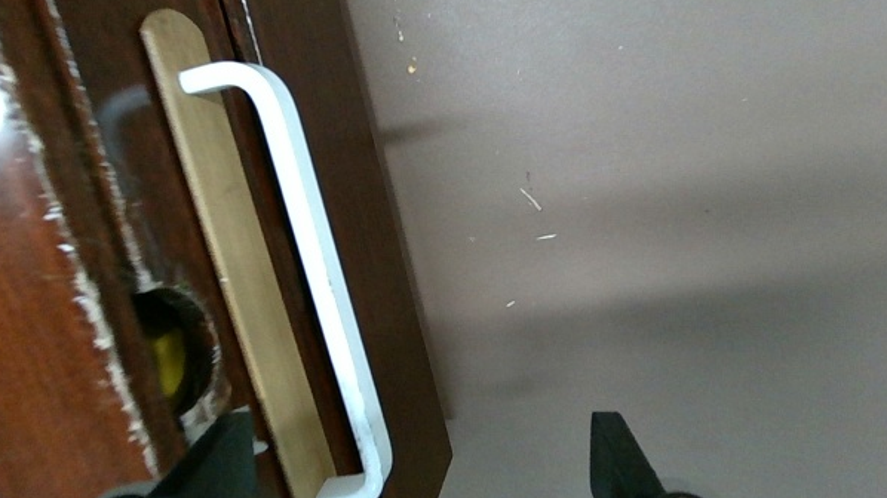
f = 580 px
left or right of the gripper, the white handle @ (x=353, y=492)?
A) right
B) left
B
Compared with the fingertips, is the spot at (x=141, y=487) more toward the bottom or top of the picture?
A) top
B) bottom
B
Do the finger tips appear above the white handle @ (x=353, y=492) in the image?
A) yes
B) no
A
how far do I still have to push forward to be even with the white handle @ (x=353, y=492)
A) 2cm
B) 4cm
B
